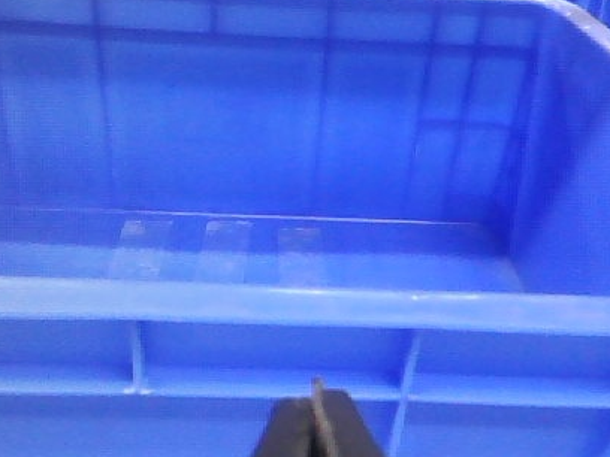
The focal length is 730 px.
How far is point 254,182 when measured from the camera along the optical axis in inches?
19.09

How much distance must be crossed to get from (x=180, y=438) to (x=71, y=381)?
0.04 m

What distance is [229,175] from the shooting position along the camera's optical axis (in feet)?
1.58

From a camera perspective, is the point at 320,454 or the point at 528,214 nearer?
the point at 320,454

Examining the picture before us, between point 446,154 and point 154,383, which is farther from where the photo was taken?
point 446,154

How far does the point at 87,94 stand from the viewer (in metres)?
0.45

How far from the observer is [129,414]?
0.19 meters

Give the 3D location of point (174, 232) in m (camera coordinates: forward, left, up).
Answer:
(0.477, 0.085, -0.002)

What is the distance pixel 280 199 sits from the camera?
0.49 metres

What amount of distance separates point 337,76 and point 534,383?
0.29 metres

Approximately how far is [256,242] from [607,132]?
0.720 ft

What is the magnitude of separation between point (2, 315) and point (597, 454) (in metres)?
0.16

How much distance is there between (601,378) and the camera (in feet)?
0.62

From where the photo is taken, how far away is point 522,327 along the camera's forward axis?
17.4 cm

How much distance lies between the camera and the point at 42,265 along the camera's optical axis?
0.44m

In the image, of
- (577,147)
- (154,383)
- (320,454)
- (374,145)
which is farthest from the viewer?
(374,145)

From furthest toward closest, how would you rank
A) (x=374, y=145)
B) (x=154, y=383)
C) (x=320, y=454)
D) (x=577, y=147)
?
(x=374, y=145) > (x=577, y=147) > (x=154, y=383) > (x=320, y=454)

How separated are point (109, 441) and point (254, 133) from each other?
0.29 m

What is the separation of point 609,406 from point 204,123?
0.33 m

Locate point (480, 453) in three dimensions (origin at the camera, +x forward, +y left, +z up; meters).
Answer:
(0.205, -0.050, -0.064)

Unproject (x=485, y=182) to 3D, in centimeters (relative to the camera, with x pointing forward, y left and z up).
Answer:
(49.1, -12.1, 3.0)

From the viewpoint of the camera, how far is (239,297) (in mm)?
174

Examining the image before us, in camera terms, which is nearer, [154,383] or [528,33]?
[154,383]
